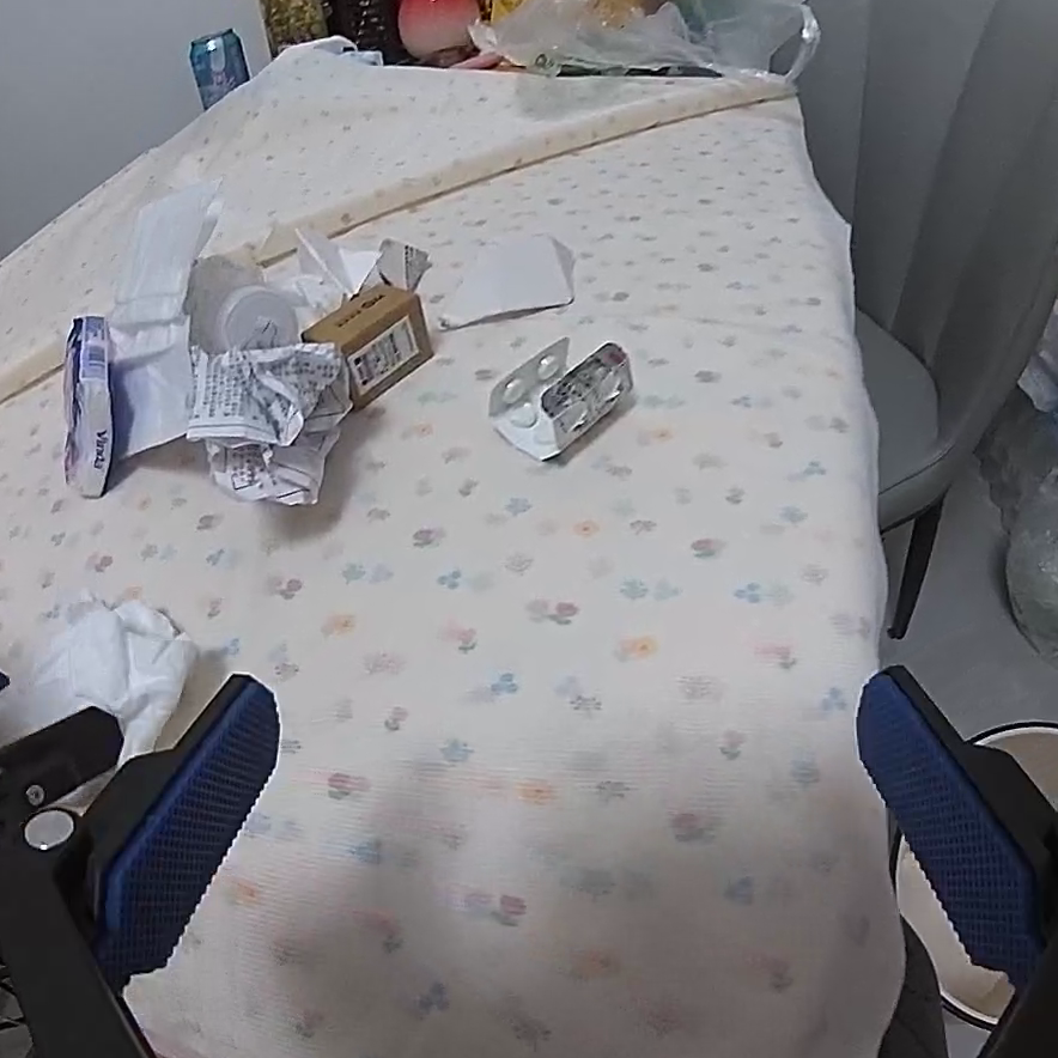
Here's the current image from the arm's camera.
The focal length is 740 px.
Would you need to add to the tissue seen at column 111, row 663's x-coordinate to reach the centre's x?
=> Yes.
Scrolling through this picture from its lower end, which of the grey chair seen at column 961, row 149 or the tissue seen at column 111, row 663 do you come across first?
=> The tissue.
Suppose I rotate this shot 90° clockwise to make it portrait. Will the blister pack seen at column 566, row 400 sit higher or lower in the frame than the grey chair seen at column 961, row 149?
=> Higher.
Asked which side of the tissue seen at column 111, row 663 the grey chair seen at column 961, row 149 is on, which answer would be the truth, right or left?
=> Right.
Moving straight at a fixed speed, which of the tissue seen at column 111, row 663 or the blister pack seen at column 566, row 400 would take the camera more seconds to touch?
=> The blister pack.
